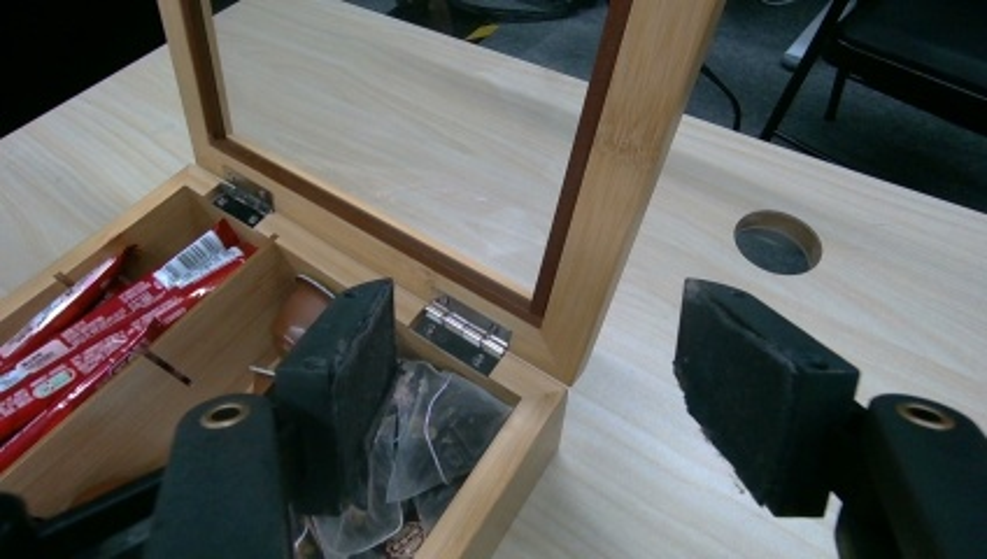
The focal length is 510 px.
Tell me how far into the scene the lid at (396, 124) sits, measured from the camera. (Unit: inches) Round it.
The depth is 8 in.
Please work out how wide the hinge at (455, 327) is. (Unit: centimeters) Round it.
2 cm
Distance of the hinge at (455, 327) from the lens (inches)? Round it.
The camera is 8 in from the hinge at (455, 327).
